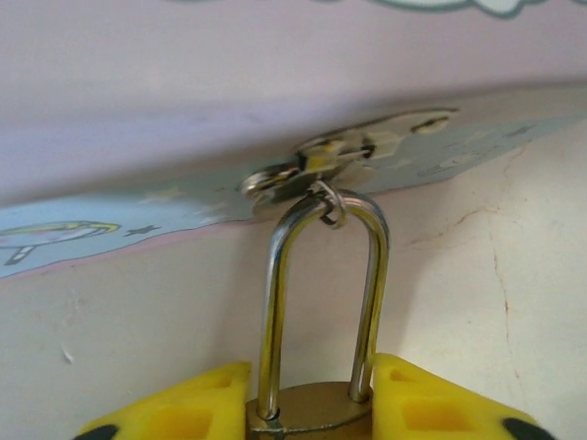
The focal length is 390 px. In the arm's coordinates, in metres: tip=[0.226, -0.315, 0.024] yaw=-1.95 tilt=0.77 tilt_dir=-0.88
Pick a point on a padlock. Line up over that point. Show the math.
Padlock: at (303, 426)
Spot straight below the gripper: (308, 380)
Error right in the picture ≈ -0.009 m
Error up in the picture ≈ -0.006 m
Picture right, in the arm's axes = (cos(yaw), sin(yaw)) = (cos(-1.95), sin(-1.95)) = (-0.370, -0.929)
Picture up, in the arm's axes = (-sin(yaw), cos(yaw)) = (0.929, -0.370)
Move = error right × picture right + error up × picture up = -0.009 × (-0.370, -0.929) + (-0.006) × (0.929, -0.370) = (-0.002, 0.011) m
New position = tip + move = (0.226, -0.315) + (-0.002, 0.011) = (0.224, -0.304) m
Length of the move = √((-0.002)² + 0.011²) = 0.011 m
Already lined up (within 0.02 m)? 0.011 < 0.02, so yes
